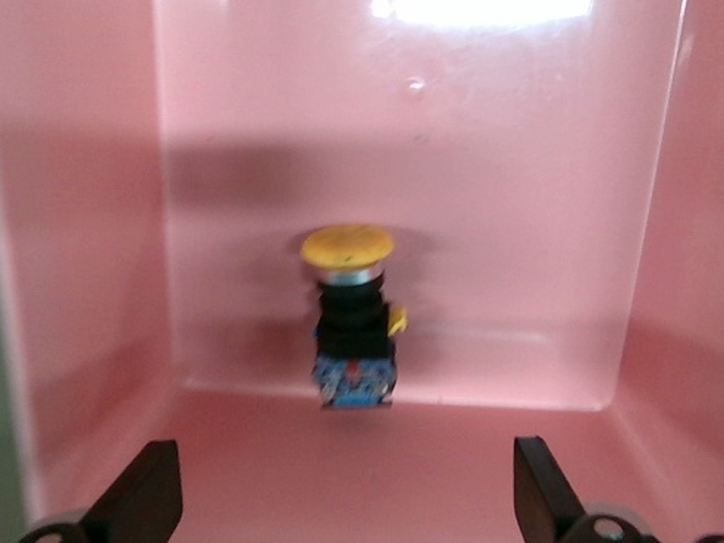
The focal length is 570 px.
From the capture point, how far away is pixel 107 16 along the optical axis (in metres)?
0.204

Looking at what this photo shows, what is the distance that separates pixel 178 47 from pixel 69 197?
0.085m

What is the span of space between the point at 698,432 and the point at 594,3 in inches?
6.85

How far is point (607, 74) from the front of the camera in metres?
0.230

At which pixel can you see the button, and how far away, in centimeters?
(350, 320), 24.6 centimeters

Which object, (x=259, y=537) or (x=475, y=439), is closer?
(x=259, y=537)

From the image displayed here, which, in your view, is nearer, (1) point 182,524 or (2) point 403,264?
(1) point 182,524

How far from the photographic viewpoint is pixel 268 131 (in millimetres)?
248

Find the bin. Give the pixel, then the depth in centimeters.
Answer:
[74, 181], 19.6 centimeters

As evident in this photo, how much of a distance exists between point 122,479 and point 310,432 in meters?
0.136

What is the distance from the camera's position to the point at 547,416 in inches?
10.94

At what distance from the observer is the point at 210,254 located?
0.268 m

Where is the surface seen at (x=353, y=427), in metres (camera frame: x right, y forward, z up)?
(-0.004, 0.267, -0.072)

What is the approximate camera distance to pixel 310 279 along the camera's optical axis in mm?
269

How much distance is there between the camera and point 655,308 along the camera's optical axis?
243 millimetres

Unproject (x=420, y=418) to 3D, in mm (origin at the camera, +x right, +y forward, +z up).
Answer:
(28, 274, -70)

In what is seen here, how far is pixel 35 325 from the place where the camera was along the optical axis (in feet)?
0.608

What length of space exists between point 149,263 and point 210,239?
1.13 inches

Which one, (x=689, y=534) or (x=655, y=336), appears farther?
(x=655, y=336)
